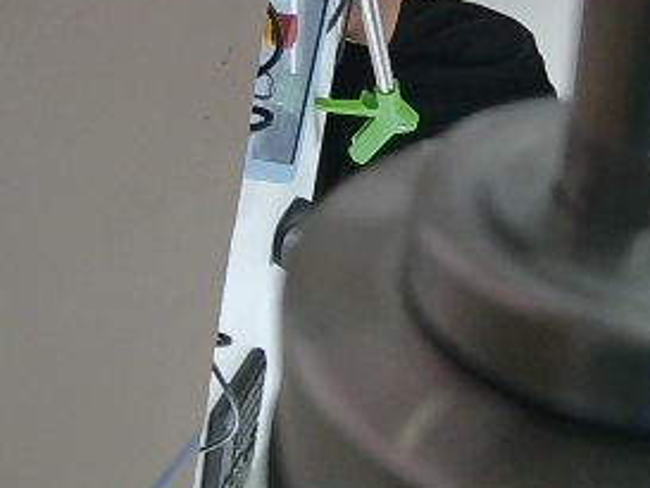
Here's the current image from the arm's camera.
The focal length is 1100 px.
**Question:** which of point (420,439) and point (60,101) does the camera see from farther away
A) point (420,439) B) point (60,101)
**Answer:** B

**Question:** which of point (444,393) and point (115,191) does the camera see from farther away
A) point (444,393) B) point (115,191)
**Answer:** B

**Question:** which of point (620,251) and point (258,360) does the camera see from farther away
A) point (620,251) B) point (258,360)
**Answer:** B

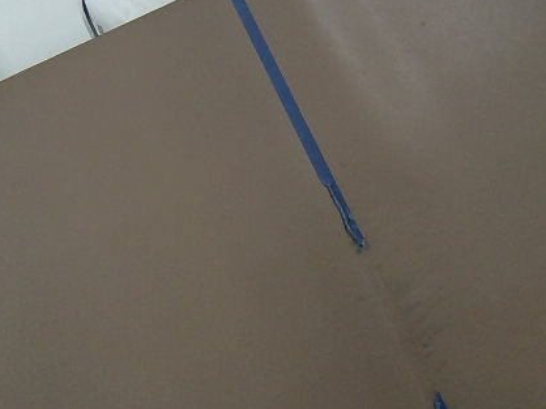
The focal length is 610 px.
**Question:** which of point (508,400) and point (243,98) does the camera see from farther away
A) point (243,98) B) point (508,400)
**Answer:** A

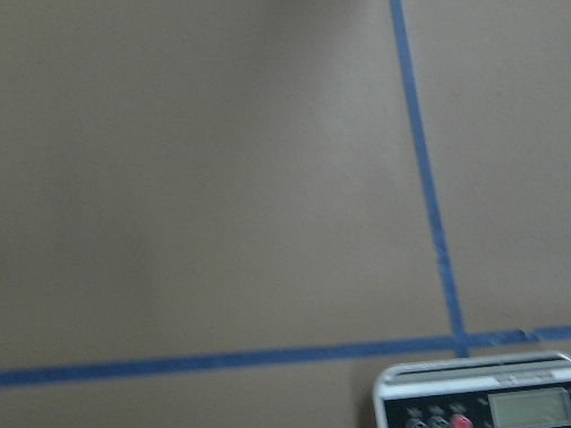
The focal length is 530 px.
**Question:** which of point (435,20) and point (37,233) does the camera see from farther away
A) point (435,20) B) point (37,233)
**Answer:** A

